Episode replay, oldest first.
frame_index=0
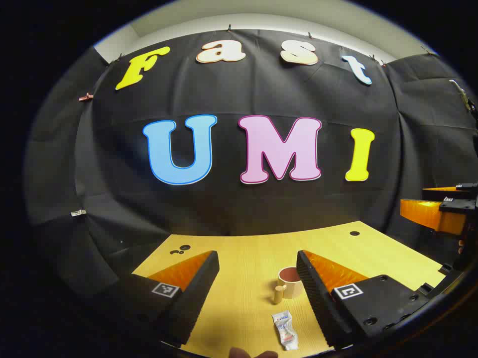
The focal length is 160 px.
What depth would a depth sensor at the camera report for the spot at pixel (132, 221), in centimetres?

64.6 centimetres

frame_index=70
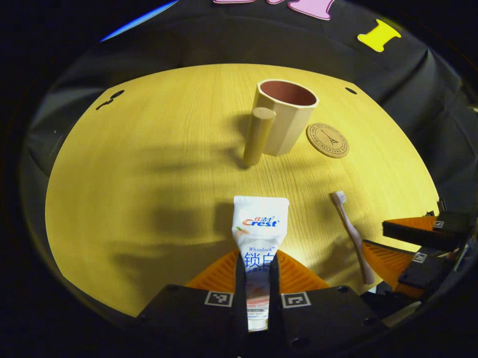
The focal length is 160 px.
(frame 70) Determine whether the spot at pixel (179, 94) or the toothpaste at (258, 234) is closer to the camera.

the toothpaste at (258, 234)

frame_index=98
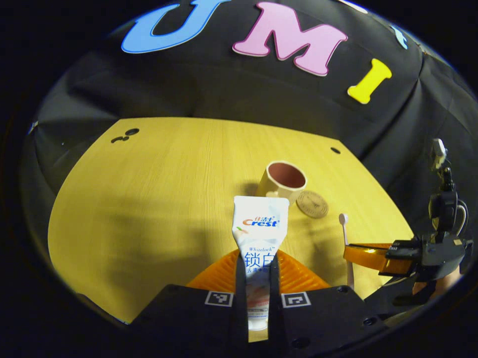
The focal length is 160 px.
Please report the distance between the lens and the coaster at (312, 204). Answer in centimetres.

34.9 centimetres

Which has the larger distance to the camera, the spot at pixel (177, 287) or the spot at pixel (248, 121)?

the spot at pixel (248, 121)

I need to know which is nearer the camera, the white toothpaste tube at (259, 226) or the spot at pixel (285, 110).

the white toothpaste tube at (259, 226)

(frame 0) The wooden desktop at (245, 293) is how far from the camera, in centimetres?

35.4 centimetres

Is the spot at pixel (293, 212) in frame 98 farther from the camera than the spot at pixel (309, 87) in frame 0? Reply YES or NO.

NO

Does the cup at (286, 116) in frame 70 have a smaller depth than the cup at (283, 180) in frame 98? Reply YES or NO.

YES

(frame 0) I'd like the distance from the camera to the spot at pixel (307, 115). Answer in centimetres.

58.6 centimetres

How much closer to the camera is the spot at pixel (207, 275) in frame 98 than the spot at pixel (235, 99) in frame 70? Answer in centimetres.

19.6 centimetres

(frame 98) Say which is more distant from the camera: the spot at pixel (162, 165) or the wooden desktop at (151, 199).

the spot at pixel (162, 165)

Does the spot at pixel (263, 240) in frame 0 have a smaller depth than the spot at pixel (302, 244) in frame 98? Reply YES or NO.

NO

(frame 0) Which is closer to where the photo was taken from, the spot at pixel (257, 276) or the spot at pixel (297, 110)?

the spot at pixel (257, 276)

